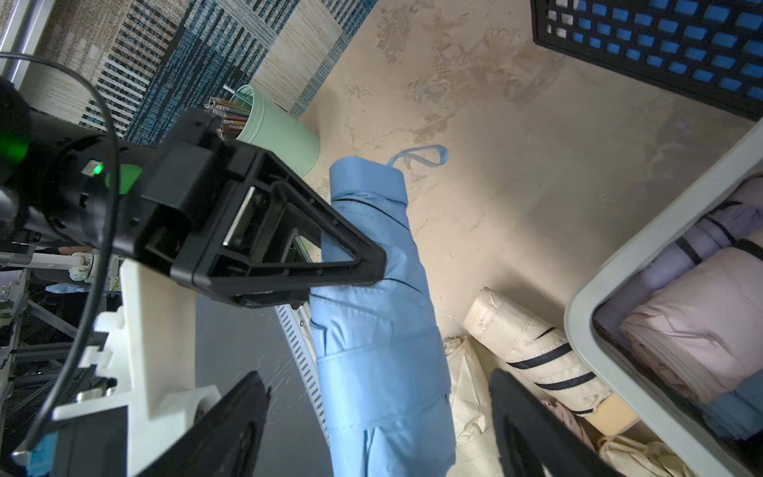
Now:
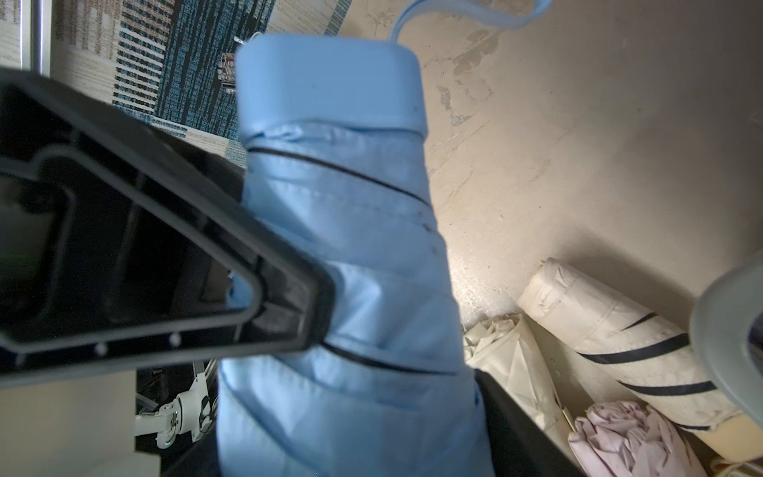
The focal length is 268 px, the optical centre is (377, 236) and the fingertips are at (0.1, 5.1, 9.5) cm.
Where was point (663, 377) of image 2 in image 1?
[562, 373]
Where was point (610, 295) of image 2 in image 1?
[526, 314]
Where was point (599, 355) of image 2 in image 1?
[521, 362]
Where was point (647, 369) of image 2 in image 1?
[552, 369]
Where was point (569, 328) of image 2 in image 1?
[500, 341]
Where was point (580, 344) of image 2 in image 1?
[508, 355]
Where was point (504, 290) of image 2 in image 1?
[453, 317]
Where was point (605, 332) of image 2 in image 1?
[524, 342]
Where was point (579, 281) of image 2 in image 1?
[506, 304]
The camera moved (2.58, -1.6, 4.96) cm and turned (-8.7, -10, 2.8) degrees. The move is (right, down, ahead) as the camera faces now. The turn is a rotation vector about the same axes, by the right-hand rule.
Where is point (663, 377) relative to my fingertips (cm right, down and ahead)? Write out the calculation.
In image 1: (562, 373)
Lens distortion: small
With the camera's turn undone = (562, 373) rotated by (8.7, 10, -2.8) degrees = (632, 330)
Disparity in y = 330 − 377 = -47 px
Pixels from centre = 330 − 236 = 94 px
Depth = (focal length × move down − pixels from centre × move ahead) ÷ disparity = (268 × (-1.6) − 94 × 4.96) ÷ (-47) = (-428.8 − 466.24) ÷ (-47) = -895.04 ÷ (-47) = 19.0 cm
Right of the camera ≈ 20.4 cm
Down from the camera ≈ 9.3 cm
Offset = (right, down, depth) − fingertips = (20.4, 9.3, 19.0) − (0.1, 5.1, 9.5) = (20.3, 4.2, 9.5) cm
Between the fingers? no
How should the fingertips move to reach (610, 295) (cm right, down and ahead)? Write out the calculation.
In image 1: (526, 314)
Lens distortion: small, but non-square pixels can throw off triangulation
Depth by eye ≈ 20.3 cm
Right of the camera ≈ 17.8 cm
Down from the camera ≈ 4.2 cm
Offset = (right, down, depth) − fingertips = (17.8, 4.2, 20.3) − (0.1, 5.1, 9.5) = (17.7, -0.9, 10.8) cm
Between the fingers? no
